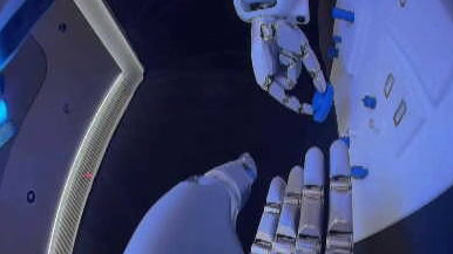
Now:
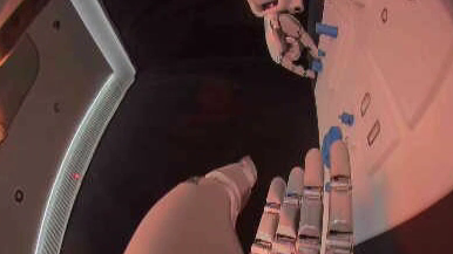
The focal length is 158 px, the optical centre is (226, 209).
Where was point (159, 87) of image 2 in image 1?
[168, 84]
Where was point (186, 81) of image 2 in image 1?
[195, 77]
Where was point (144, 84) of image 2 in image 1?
[153, 84]
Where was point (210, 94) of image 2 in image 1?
[221, 89]
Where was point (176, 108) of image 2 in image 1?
[186, 104]
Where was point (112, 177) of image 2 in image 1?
[123, 175]
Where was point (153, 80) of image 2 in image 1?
[161, 78]
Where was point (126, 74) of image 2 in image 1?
[134, 73]
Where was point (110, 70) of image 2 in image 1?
[119, 70]
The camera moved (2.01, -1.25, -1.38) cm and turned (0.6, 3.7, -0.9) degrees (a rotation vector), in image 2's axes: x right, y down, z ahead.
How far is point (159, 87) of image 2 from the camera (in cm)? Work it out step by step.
Match in image 1: (168, 84)
Lens distortion: too large to triangulate
Estimated depth: about 119.5 cm
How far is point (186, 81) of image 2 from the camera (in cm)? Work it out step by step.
Match in image 1: (195, 77)
Lens distortion: too large to triangulate
Estimated depth: about 109.9 cm
